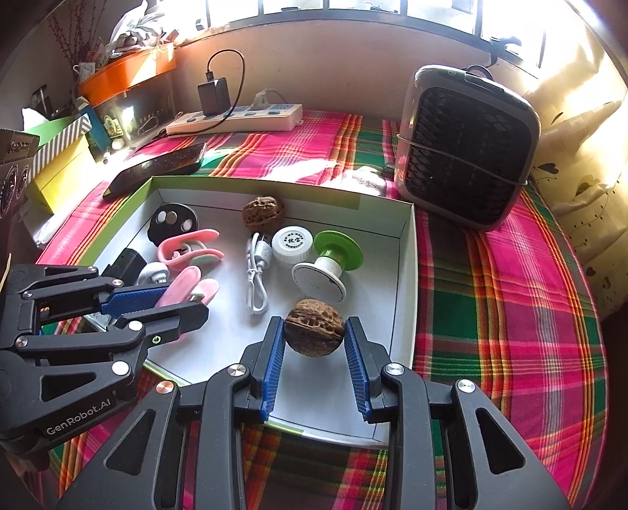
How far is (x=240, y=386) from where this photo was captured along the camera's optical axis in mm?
74

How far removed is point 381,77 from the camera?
0.33 m

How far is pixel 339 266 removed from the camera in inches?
5.43

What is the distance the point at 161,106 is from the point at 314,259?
59.5 cm

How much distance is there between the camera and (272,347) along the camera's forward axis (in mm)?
94

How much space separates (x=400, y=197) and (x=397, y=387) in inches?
7.50

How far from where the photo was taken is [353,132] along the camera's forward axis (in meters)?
0.33

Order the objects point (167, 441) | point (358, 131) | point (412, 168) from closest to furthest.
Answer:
point (167, 441)
point (412, 168)
point (358, 131)

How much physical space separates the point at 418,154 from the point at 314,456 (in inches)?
8.54

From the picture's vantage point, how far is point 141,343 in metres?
0.08

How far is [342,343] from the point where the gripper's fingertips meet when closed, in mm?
19

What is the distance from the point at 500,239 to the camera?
188mm

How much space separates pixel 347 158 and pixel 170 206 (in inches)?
7.98

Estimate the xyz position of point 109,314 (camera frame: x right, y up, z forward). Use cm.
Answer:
(-11.3, -2.9, 9.8)

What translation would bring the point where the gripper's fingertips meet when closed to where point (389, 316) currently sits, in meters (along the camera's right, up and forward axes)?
(0.047, 0.004, 0.012)

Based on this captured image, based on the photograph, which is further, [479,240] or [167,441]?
[479,240]

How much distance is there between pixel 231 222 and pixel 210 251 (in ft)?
0.15

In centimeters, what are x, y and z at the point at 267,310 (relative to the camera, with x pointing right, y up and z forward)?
(-2.8, -2.9, 14.8)

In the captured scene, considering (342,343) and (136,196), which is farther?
(136,196)

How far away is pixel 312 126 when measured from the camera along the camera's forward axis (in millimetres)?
339

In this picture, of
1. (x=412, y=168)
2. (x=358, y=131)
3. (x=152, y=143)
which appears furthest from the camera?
(x=152, y=143)

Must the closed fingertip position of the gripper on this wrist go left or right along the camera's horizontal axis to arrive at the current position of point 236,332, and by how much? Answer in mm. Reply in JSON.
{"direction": "left", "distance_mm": 47}

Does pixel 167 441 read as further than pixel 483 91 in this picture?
No

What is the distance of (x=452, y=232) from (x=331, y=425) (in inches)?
7.17

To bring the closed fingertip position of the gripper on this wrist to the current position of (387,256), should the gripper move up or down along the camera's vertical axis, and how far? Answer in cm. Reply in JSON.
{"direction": "up", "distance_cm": 4.1}

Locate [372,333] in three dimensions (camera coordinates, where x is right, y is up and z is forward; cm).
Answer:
(3.6, -4.1, 13.6)

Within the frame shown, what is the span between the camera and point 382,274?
161 mm
